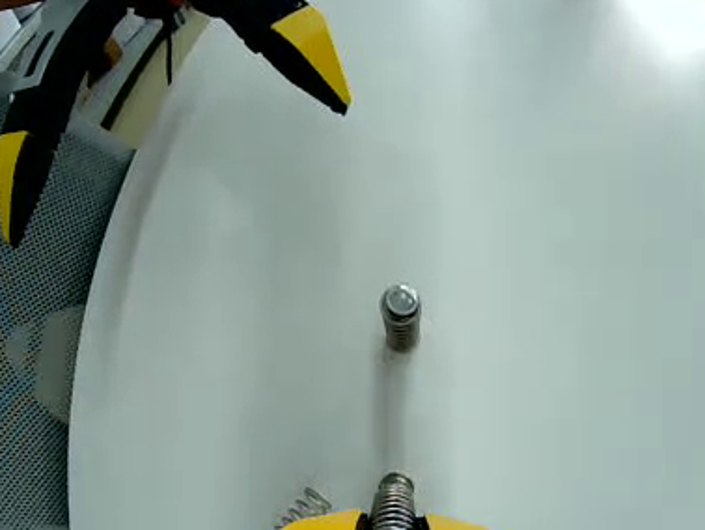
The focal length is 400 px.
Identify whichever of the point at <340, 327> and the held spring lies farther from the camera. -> The point at <340, 327>.
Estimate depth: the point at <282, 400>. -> Around 18.8 cm.
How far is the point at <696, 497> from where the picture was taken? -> Around 13.3 cm.
